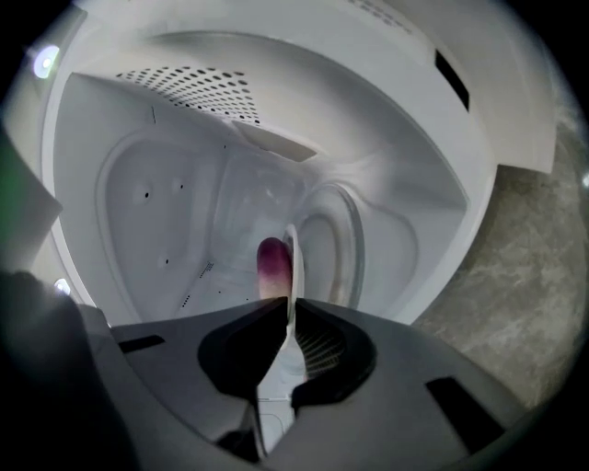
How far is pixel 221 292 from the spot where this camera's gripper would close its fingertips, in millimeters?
239

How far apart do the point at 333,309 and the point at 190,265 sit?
27.5cm

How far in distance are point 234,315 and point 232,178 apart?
25.5 centimetres

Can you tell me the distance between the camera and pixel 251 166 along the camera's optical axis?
250mm

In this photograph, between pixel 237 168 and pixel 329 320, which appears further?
pixel 237 168

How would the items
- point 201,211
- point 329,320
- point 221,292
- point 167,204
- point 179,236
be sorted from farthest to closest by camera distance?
point 221,292
point 201,211
point 179,236
point 167,204
point 329,320

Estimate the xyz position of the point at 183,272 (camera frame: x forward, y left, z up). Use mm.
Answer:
(212, 204, -73)

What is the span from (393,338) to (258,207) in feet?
0.93

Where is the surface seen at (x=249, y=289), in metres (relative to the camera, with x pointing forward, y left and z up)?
(0.311, 0.106, -0.135)

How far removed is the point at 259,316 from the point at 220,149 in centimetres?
25.7

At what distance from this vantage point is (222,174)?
0.780 feet

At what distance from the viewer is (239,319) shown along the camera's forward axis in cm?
6.6

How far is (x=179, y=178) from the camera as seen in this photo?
15.2 cm

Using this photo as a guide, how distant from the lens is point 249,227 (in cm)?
29.6

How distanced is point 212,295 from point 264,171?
27.8 centimetres

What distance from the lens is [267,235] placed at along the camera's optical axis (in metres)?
0.31

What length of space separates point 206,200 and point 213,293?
19.3 centimetres

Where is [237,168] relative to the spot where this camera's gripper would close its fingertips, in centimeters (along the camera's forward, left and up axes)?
(13.9, 10.3, 17.8)

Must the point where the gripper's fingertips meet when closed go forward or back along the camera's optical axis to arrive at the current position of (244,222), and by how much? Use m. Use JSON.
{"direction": "forward", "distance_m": 0.183}

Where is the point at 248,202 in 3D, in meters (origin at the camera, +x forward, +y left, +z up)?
(0.276, 0.094, 0.063)

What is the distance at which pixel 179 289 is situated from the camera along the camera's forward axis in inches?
7.82

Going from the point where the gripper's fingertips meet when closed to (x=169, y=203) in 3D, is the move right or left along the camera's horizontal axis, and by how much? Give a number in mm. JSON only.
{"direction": "left", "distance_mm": 164}

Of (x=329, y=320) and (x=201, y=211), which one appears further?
(x=201, y=211)

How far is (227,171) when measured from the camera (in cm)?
24.3

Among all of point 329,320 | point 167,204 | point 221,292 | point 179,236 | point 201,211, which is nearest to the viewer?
point 329,320

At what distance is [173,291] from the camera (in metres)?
0.18
